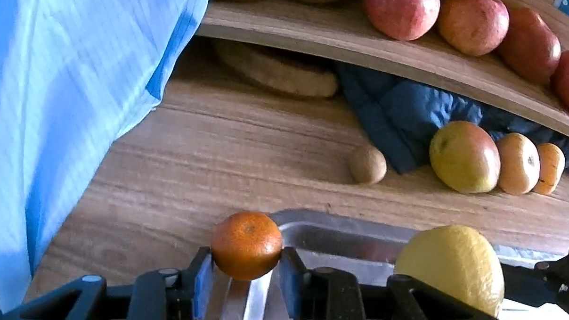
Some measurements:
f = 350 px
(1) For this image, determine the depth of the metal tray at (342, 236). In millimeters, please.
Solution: 198 mm
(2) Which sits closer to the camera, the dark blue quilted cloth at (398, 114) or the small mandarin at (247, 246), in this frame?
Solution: the small mandarin
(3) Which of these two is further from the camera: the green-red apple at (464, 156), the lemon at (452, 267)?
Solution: the green-red apple
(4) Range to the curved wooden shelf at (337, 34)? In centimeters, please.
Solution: 24.0 cm
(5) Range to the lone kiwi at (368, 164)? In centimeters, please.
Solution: 22.8 cm
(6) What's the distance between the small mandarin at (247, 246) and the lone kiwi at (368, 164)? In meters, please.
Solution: 0.123 m
